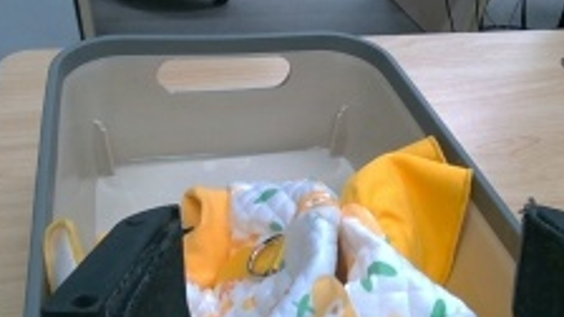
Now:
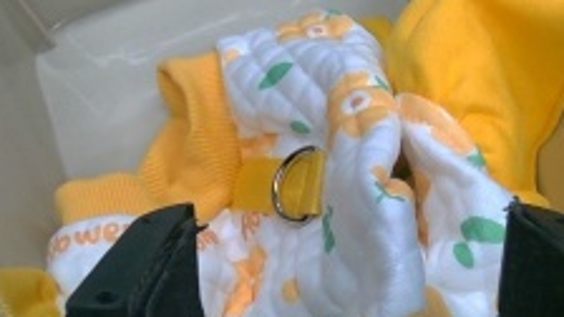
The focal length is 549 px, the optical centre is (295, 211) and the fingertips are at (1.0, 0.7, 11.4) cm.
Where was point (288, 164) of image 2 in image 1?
[264, 245]
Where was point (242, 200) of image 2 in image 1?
[224, 276]
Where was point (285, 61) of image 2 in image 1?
[275, 188]
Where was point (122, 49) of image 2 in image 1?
[161, 185]
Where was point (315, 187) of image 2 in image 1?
[279, 255]
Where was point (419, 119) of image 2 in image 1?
[351, 215]
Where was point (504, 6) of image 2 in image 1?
[414, 170]
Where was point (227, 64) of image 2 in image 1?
[235, 192]
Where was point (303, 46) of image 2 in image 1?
[288, 182]
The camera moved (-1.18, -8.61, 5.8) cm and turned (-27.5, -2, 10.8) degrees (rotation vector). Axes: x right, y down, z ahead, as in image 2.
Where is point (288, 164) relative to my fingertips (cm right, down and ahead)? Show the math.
In image 1: (264, 245)
Lens distortion: small
Corrected for the turn = (264, 245) rotated by (27.5, 2, -10.8) degrees = (262, -27)
Shift in y = -27 − 164 = -191 px
Pixels from centre = -27 − 211 = -238 px
Depth = (focal length × move down − pixels from centre × move ahead) ÷ shift = (549 × (-8.61) − (-238) × 5.8) ÷ (-191) = (-4726.89 − (-1380.4)) ÷ (-191) = -3346.49 ÷ (-191) = 17.5 cm
Right of the camera = (x − centre x) × depth ÷ focal length = (288 − 295) × 17.5 ÷ 549 = -0.2 cm
Down from the camera = (y − centre y) × depth ÷ focal length = (164 − 211) × 17.5 ÷ 549 = -1.5 cm
Offset = (right, down, depth) − fingertips = (-0.2, -1.5, 17.5) − (1.0, 0.7, 11.4) = (-1.2, -2.2, 6.1) cm
Would the fingertips close on that exact spot? no
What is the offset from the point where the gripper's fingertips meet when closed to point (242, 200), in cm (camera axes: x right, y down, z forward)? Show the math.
In image 1: (224, 276)
Lens distortion: small
Corrected for the turn = (224, 276) rotated by (27.5, 2, -10.8) degrees = (228, 16)
Shift in y = 16 − 200 = -184 px
Pixels from centre = 16 − 211 = -195 px
Depth = (focal length × move down − pixels from centre × move ahead) ÷ shift = (549 × (-8.61) − (-195) × 5.8) ÷ (-184) = (-4726.89 − (-1131)) ÷ (-184) = -3595.89 ÷ (-184) = 19.5 cm
Right of the camera = (x − centre x) × depth ÷ focal length = (242 − 295) × 19.5 ÷ 549 = -1.9 cm
Down from the camera = (y − centre y) × depth ÷ focal length = (200 − 211) × 19.5 ÷ 549 = -0.4 cm
Offset = (right, down, depth) − fingertips = (-1.9, -0.4, 19.5) − (1.0, 0.7, 11.4) = (-2.9, -1.1, 8.1) cm
Would the fingertips close on that exact spot? no
